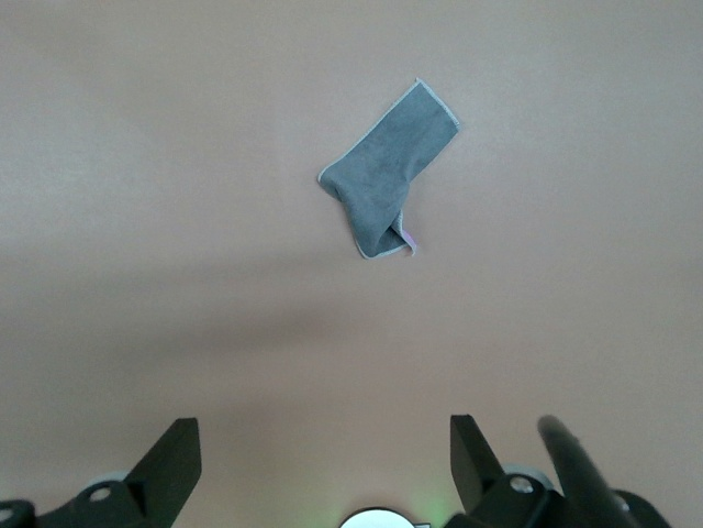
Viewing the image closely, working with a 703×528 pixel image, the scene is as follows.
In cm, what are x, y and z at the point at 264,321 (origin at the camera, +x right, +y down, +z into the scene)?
(-14.0, 8.7, 65.9)

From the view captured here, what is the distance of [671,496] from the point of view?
0.713 metres

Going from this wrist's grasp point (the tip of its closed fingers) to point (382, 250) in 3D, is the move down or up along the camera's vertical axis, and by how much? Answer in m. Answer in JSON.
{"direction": "up", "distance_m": 0.083}

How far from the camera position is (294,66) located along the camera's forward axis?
0.586 m

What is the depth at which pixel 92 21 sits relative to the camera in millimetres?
574

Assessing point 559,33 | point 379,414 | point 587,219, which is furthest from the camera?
point 379,414

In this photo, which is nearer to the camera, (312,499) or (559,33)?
(559,33)

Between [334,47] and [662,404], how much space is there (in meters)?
0.748

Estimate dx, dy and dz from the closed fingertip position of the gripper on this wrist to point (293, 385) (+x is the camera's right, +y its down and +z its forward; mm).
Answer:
(-86, 132, 516)

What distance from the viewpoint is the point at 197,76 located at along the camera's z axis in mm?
589

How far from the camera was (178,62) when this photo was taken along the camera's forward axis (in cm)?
58.5

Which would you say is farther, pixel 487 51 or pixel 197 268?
pixel 197 268

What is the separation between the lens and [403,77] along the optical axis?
0.587 metres

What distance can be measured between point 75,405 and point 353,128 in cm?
62.8

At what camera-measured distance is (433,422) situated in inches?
27.19

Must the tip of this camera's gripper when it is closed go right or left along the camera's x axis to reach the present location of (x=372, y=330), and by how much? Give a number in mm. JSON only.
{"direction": "right", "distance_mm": 40}

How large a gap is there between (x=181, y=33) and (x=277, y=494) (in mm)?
730

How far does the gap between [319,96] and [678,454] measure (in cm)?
81.0

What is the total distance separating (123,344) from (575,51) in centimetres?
79.5

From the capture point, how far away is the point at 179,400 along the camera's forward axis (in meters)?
0.688

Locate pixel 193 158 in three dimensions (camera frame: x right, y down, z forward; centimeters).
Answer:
(-23.2, -15.4, 61.2)

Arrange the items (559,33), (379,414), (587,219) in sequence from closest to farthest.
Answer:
(559,33)
(587,219)
(379,414)

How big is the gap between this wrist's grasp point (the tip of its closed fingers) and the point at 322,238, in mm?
481

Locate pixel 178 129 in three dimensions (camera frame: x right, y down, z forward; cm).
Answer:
(-25.1, -19.5, 60.4)

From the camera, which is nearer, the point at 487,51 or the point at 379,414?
the point at 487,51

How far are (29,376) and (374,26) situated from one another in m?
0.754

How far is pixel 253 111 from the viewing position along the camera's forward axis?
0.598 metres
